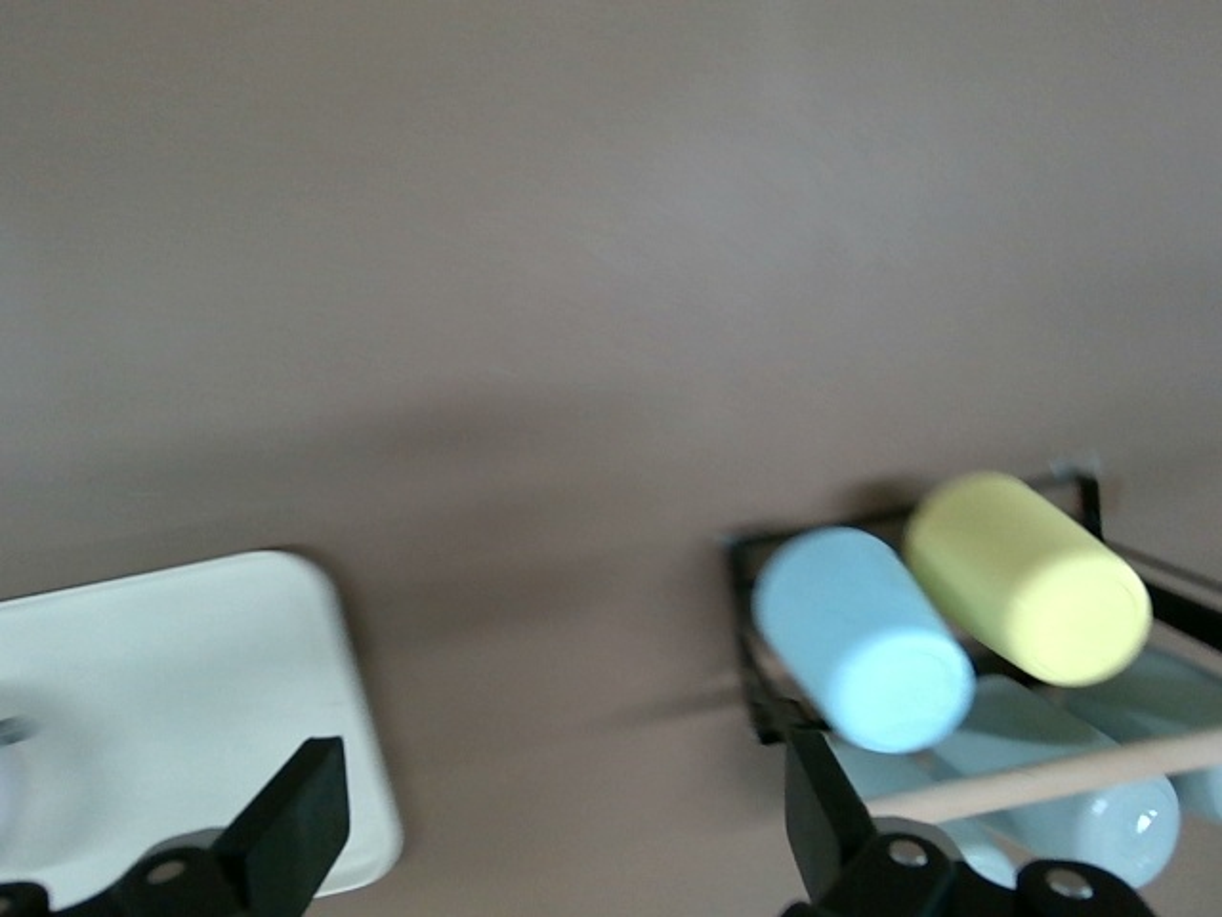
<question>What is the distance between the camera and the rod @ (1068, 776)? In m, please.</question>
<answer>0.282 m</answer>
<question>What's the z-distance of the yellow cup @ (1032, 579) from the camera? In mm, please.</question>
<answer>288 mm</answer>
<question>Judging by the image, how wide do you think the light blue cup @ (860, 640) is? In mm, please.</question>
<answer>66 mm</answer>
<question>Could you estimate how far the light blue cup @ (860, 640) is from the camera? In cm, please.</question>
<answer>29.4 cm</answer>
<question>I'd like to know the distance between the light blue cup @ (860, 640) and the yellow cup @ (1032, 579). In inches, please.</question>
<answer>2.8 in</answer>
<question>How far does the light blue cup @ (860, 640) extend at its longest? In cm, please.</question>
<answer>11.1 cm</answer>
